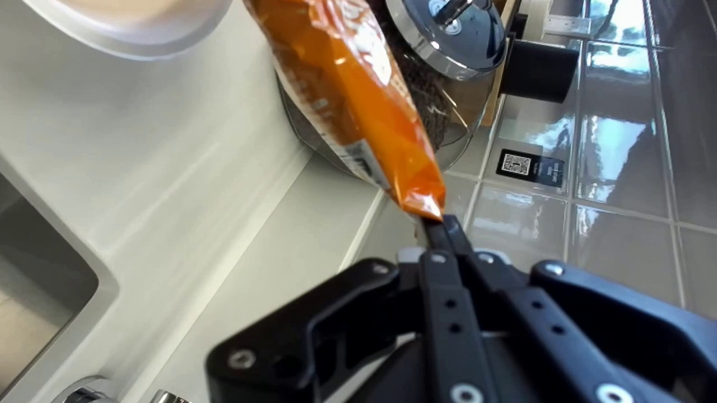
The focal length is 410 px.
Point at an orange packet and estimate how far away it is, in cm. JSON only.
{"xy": [359, 112], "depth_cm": 13.5}
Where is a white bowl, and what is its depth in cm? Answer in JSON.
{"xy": [140, 54], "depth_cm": 18.8}
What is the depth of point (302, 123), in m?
0.436
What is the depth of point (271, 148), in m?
0.432
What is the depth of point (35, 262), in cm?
32.0
